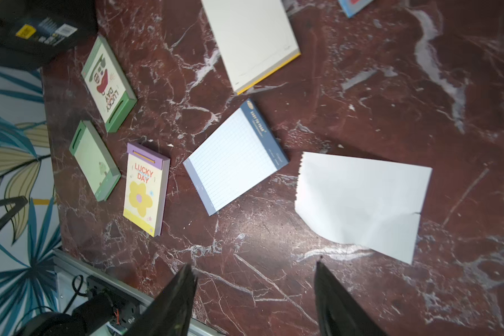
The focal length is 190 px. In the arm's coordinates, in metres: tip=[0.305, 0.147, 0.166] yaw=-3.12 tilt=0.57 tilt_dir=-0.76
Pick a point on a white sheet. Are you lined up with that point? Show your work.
White sheet: at (360, 198)
Spot straight below the gripper: (302, 203)
Gap right in the image ≈ 0.059 m
Gap up in the image ≈ 0.011 m
Image right, in the arm's axes = (cos(yaw), sin(yaw)) = (cos(-3.12), sin(-3.12)) = (-1.000, -0.022)
Image up, in the arm's axes = (-sin(yaw), cos(yaw)) = (0.022, -1.000)
Move = gap right × image right + gap up × image up = 0.059 × (-1.000, -0.022) + 0.011 × (0.022, -1.000) = (-0.059, -0.012) m
New position = tip + move = (0.305, 0.147) + (-0.059, -0.012) = (0.246, 0.135) m
Distance to move = √((-0.059)² + (-0.012)²) = 0.060 m
Lined up (within 0.02 m)? 0.060 ≥ 0.02, so no
